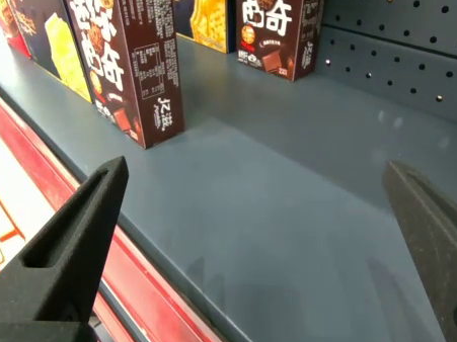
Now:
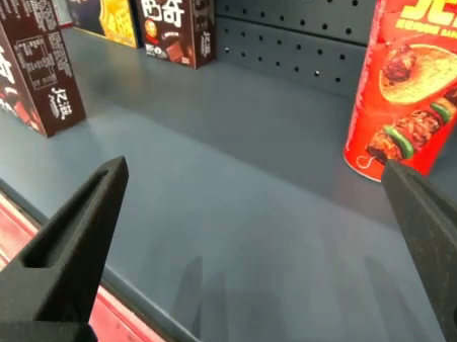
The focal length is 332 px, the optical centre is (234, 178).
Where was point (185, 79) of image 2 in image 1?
[282, 93]
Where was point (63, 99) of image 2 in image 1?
[166, 110]
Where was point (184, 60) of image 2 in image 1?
[282, 71]
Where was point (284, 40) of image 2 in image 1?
[403, 57]
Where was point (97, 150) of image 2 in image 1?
[200, 168]
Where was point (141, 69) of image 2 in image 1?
[233, 77]
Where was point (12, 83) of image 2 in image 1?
[120, 90]
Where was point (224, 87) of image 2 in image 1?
[328, 105]
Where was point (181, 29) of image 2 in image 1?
[285, 38]
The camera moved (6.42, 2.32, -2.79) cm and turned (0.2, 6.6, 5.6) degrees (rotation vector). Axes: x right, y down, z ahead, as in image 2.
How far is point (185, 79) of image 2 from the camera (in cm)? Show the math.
Same point in image 1: (282, 93)
Lens distortion: small
Without the rotation = (282, 93) rotated by (-0.2, -6.6, -5.6) degrees = (235, 93)
Disparity in x = 235 - 185 = 50 px
Pixels from centre = 235 - 234 = 1 px
Depth = (focal length * move right - pixels from centre * move ahead) / disparity = (332 * 6.42 - 1 * (-2.79)) / 50 = (2131.44 - (-2.79)) / 50 = 2134.23 / 50 = 42.7 cm
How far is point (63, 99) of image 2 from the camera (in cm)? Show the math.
Same point in image 1: (166, 110)
Lens distortion: small
Without the rotation = (166, 110) rotated by (-0.2, -6.6, -5.6) degrees = (119, 118)
Disparity in x = 119 - 63 = 56 px
Pixels from centre = 119 - 234 = -115 px
Depth = (focal length * move right - pixels from centre * move ahead) / disparity = (332 * 6.42 - (-115) * (-2.79)) / 56 = (2131.44 - 320.85) / 56 = 1810.59 / 56 = 32.3 cm
